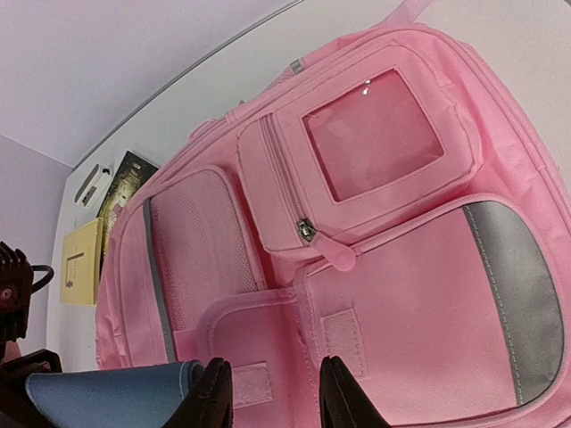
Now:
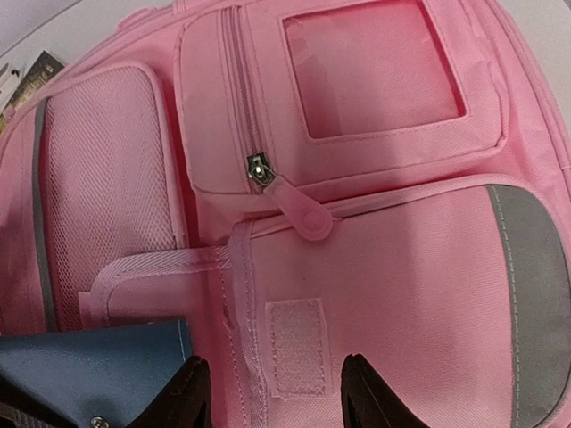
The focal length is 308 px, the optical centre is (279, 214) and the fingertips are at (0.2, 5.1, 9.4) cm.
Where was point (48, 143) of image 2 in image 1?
[156, 229]
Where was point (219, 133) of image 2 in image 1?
[276, 209]
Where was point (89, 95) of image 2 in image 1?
[181, 193]
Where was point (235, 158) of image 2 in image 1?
[289, 224]
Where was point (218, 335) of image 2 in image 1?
[295, 349]
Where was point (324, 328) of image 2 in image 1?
[358, 328]
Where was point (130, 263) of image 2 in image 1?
[225, 303]
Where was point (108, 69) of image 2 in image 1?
[190, 173]
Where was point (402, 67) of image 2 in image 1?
[393, 128]
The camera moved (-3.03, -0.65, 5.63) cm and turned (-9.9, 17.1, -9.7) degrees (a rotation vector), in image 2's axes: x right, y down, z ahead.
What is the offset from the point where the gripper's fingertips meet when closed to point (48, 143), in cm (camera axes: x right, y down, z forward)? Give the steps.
Same point in image 1: (156, 229)
Lens distortion: too large to triangulate
Depth by eye ≈ 14.3 cm
Right of the camera ≈ -13.6 cm
Down from the camera ≈ -4.2 cm
From the fingertips = (right, down, depth) - fingertips = (-13.6, -4.2, 14.3) - (0.2, 5.1, 9.4) = (-13.8, -9.3, 4.9) cm
If I closed now, would that point be between the fingertips? no
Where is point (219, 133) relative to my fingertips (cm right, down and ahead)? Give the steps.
Same point in image 1: (276, 209)
Lens distortion: small
Corrected for the turn = (276, 209) rotated by (9.9, -17.1, 9.7) degrees = (186, 145)
Disparity in x = 186 - 219 = -33 px
Pixels from centre = 186 - 279 = -93 px
Depth = (focal length · move right - pixels from centre · move ahead) / disparity = (308 · (-3.03) - (-93) · 5.63) / (-33) = (-933.24 - (-523.59)) / (-33) = -409.65 / (-33) = 12.4 cm
Right of the camera ≈ -2.5 cm
Down from the camera ≈ -3.4 cm
From the fingertips = (right, down, depth) - fingertips = (-2.5, -3.4, 12.4) - (0.2, 5.1, 9.4) = (-2.7, -8.5, 3.0) cm
If I closed now, would that point be between the fingertips? no
